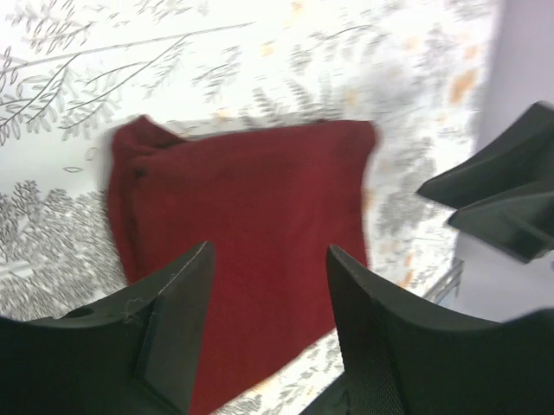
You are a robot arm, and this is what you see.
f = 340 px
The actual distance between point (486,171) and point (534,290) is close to 20.2 in.
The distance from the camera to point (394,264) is 18.8 in.
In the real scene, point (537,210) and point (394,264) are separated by 10.1 in, point to point.
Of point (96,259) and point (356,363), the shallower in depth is point (356,363).
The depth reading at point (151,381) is 3.0 in.
